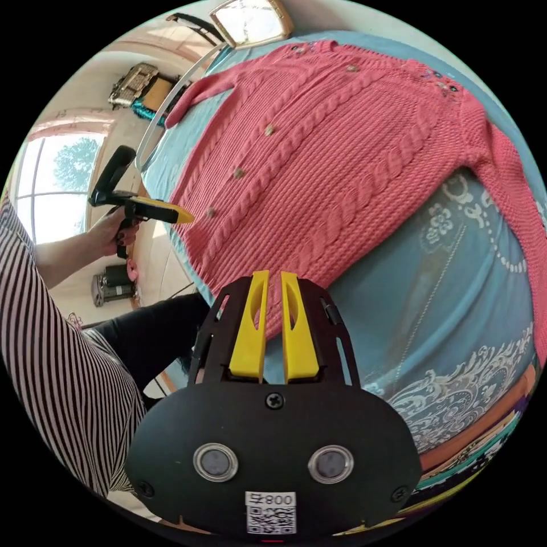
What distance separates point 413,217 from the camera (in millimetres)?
108

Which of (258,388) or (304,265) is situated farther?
(304,265)

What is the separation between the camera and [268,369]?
0.687 feet

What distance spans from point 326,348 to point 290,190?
14.6 cm

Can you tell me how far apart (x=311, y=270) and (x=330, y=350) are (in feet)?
0.307

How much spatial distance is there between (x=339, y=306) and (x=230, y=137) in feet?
0.850

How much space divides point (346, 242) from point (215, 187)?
0.605ft

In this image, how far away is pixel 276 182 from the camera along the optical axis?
0.503 feet

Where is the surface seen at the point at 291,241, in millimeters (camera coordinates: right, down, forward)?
(16, -38, 159)

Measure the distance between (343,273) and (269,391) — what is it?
133 millimetres

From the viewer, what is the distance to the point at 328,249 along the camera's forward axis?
0.141 meters

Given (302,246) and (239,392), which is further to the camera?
(302,246)

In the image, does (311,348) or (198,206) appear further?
(198,206)

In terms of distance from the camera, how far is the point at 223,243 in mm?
193

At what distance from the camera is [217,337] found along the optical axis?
0.231ft

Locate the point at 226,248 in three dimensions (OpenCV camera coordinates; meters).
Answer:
(-0.061, -0.037, 0.193)

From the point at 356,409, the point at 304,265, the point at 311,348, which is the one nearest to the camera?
the point at 356,409

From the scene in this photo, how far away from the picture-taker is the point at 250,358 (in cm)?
6.3

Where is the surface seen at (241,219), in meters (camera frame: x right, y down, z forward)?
(-0.039, -0.069, 0.178)

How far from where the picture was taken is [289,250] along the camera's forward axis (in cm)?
16.1

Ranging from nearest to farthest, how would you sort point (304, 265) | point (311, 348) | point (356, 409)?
point (356, 409) < point (311, 348) < point (304, 265)

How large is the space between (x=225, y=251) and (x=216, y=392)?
171 millimetres

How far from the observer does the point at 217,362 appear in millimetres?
60
